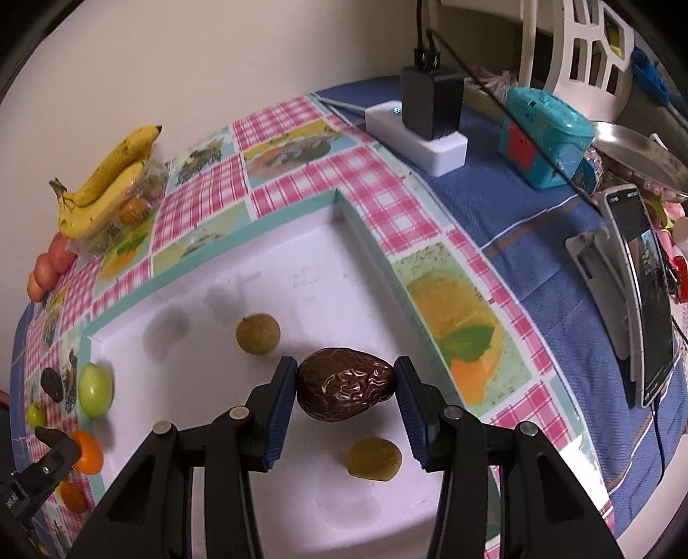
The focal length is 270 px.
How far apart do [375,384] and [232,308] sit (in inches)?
4.65

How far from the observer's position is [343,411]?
0.103 m

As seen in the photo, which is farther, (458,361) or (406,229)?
(406,229)

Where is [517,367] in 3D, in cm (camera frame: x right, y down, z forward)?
(10.5, 4.3, 12.9)

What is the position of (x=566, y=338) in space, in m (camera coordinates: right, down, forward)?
(0.148, 0.028, 0.126)

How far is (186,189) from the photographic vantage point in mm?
271

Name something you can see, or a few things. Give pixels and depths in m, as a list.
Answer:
- dark brown wrinkled fruit (346,389): 0.103 m

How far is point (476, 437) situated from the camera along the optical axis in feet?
0.204

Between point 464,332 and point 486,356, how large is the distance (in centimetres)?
2.0

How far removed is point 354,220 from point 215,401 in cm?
15.0

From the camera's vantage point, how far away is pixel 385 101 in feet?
0.970

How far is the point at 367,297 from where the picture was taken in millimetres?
162

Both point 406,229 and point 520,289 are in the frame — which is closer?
point 520,289

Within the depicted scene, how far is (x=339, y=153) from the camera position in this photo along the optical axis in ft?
0.739

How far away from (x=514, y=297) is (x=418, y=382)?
105 mm

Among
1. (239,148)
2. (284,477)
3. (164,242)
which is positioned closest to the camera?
(284,477)

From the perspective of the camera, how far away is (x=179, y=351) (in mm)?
167

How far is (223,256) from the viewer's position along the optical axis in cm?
18.2
